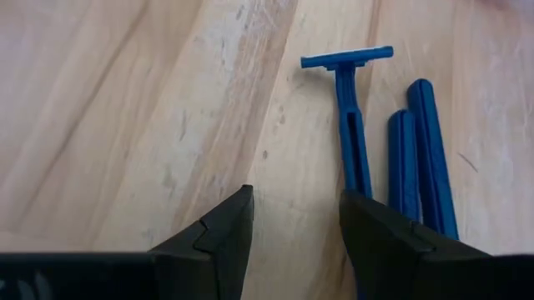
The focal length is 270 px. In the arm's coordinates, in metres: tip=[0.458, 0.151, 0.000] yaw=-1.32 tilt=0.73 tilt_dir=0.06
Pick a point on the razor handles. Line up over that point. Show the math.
Razor handles: pixel (360, 180)
Spot straight below the gripper: (294, 196)
Gap right in the picture ≈ 0.025 m
Gap up in the picture ≈ 0.005 m
Picture right, in the arm's axes = (cos(yaw), sin(yaw)) = (cos(-1.32), sin(-1.32)) = (0.248, -0.969)
Picture up, in the arm's axes = (-sin(yaw), cos(yaw)) = (0.969, 0.248)
Move = gap right · picture right + gap up · picture up = 0.025 · (0.248, -0.969) + 0.005 · (0.969, 0.248) = (0.011, -0.023) m
Goal = tip + move = (0.458, 0.151) + (0.011, -0.023) = (0.469, 0.128) m
Length of the move = √(0.011² + (-0.023)²) = 0.025 m
Already lined up (within 0.02 m)? 0.025 ≥ 0.02, so no
